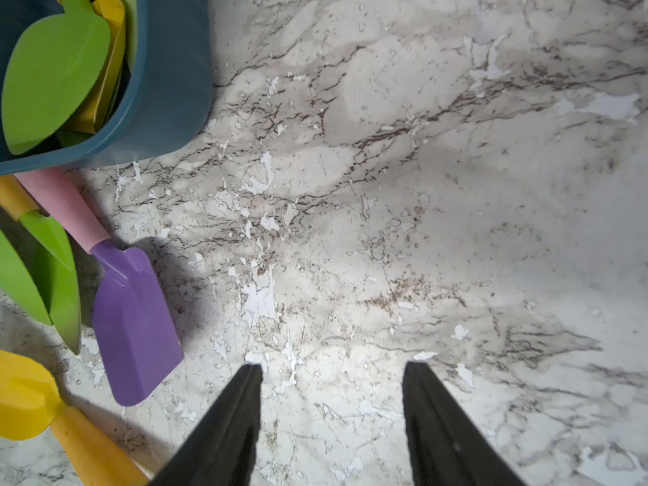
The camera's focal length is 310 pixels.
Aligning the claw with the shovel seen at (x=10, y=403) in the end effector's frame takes 10 inches left and 6 inches down.
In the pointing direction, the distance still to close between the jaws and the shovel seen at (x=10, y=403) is 4 inches.
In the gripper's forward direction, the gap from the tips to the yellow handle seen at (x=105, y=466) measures 2 inches.
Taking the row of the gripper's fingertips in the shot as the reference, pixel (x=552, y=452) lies below it.
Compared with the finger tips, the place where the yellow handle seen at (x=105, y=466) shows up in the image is lower.
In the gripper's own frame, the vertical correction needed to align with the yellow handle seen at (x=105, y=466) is 5 inches down.
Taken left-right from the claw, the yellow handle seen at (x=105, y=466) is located 6 inches left.
